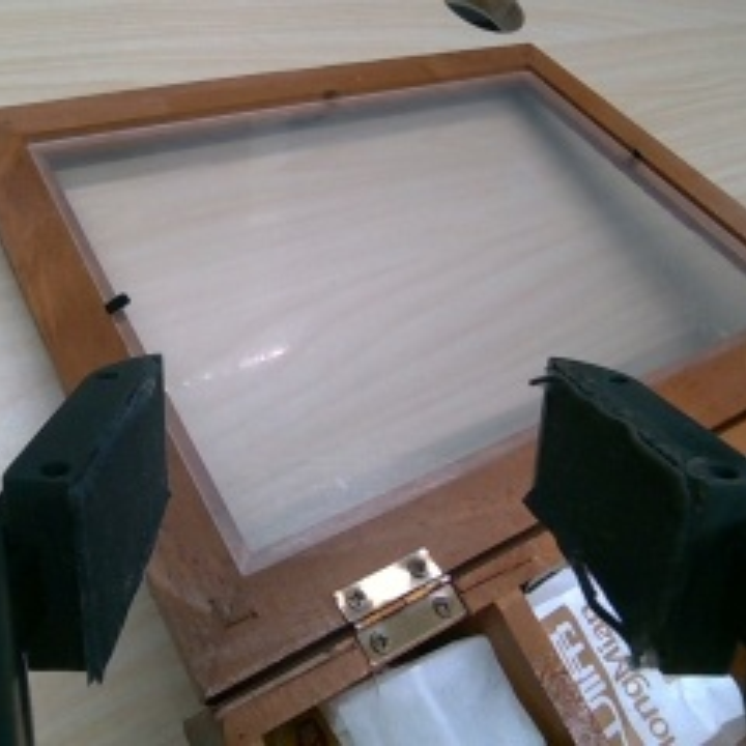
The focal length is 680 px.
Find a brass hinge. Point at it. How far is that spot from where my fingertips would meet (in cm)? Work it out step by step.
Where the fingertips would meet: pixel (359, 411), depth ≈ 11.2 cm
Brass hinge: pixel (402, 604), depth ≈ 13.6 cm
Forward = object depth - fingertip depth = 13.6 - 11.2 = 2.4 cm
Right of the fingertips ≈ 1.1 cm
Down from the fingertips ≈ 4.0 cm
Straight-line distance = √(forward² + right² + down²) = √(2.4² + 1.1² + 4.0²) = 4.8 cm
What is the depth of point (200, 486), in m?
0.149
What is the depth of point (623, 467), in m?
0.079
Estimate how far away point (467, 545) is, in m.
0.148
